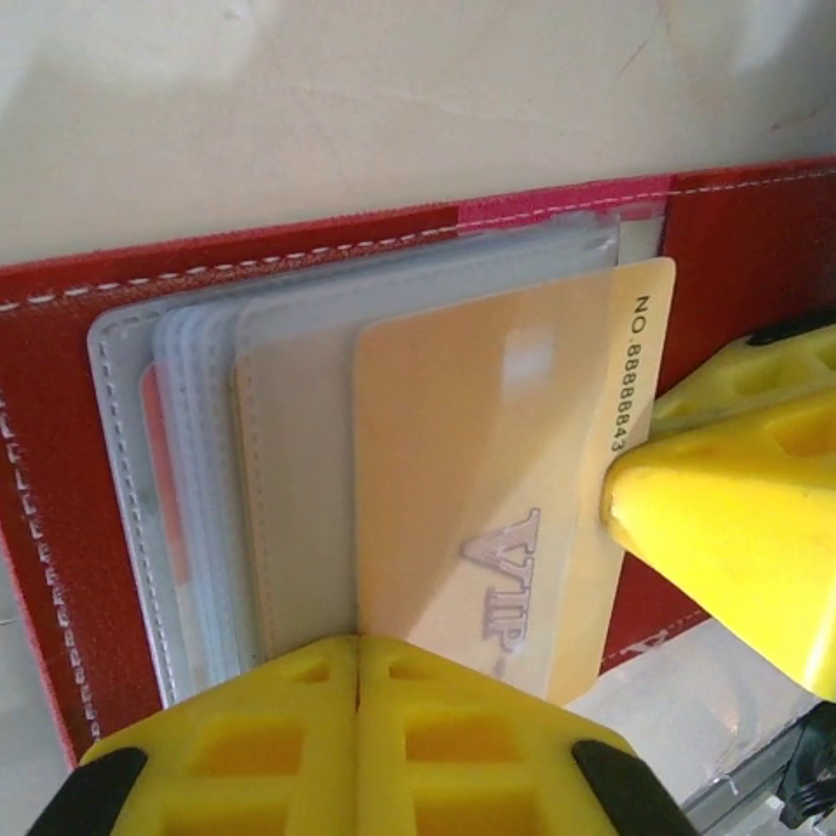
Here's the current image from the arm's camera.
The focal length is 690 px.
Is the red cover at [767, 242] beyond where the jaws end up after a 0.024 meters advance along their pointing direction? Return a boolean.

true

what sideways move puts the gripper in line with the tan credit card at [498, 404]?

right: 0.7 inches

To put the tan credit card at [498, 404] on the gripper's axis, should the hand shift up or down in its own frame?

up

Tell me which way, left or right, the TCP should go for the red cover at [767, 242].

right

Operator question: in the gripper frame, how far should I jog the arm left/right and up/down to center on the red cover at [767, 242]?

right: 2.9 inches, up: 1.9 inches

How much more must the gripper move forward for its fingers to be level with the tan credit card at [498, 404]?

0.5 inches

